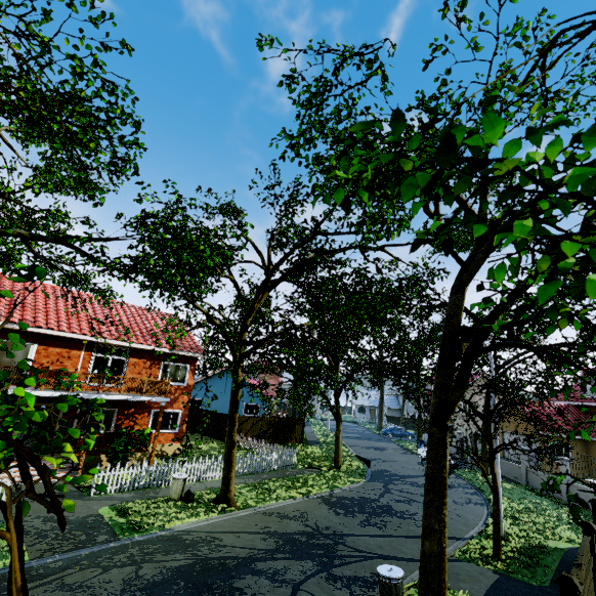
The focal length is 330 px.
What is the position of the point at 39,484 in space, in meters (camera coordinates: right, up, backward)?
(-10.91, -7.94, -13.96)

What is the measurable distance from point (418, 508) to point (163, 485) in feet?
41.0

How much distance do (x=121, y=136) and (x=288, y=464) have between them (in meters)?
20.3

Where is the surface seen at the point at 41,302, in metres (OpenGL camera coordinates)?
(-14.55, -0.31, -19.08)

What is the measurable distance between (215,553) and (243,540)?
1283mm

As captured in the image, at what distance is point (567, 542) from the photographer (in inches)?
512

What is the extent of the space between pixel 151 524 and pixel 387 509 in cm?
1044

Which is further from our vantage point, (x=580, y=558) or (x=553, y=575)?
(x=553, y=575)

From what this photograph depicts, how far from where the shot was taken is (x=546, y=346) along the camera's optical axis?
661 cm

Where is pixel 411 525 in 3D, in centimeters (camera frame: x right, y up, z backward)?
(484, -973, -1353)

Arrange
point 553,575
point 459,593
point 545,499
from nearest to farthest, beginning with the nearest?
point 459,593 < point 553,575 < point 545,499

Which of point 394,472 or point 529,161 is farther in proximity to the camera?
point 394,472

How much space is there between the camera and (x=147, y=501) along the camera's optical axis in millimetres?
13449

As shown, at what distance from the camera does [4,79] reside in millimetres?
9733

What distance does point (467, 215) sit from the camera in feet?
3.07

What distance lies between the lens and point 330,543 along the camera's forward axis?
11283 millimetres

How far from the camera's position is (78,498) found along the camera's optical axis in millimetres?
13124

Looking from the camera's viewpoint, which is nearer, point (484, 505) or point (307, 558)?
point (307, 558)

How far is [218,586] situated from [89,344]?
15.1 m

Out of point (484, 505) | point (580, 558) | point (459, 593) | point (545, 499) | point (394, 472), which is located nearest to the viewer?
point (580, 558)

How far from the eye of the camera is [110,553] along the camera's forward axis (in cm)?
952

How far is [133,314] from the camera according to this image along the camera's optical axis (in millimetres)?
23518

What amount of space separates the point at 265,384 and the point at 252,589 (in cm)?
1715
